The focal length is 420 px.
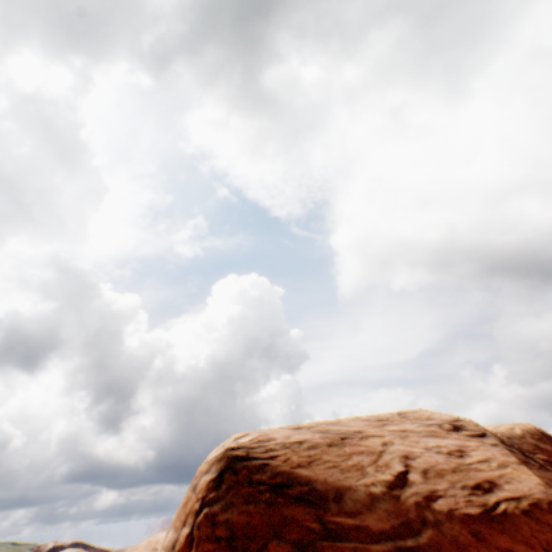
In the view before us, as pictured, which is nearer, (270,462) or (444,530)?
(444,530)

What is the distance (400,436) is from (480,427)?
9.69ft

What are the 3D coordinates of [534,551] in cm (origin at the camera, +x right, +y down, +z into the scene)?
(464, 512, 835)

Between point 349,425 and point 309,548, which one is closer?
point 309,548

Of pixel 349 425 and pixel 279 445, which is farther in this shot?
pixel 349 425

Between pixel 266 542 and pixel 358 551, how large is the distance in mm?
1735

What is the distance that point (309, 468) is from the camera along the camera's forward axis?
387 inches

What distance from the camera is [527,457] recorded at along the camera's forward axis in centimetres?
1235

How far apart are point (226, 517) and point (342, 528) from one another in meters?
2.36

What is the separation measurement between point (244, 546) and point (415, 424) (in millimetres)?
7442

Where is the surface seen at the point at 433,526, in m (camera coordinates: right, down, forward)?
(2.98, 4.93, 8.65)

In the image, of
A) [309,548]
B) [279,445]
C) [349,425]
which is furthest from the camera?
[349,425]

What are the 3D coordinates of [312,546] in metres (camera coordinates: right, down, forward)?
(0.62, 5.16, 8.25)

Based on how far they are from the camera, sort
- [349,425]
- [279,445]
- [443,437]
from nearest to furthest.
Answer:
[279,445]
[443,437]
[349,425]

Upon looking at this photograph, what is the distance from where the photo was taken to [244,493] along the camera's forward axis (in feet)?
30.3

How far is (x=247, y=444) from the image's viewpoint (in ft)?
35.1

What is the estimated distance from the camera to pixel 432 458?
10712 millimetres

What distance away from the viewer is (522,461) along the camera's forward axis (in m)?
11.4

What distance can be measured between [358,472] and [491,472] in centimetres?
307

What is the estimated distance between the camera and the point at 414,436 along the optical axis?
493 inches

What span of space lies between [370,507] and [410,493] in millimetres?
1007

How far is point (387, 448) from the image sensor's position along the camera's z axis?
438 inches

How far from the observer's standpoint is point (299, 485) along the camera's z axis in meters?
9.33
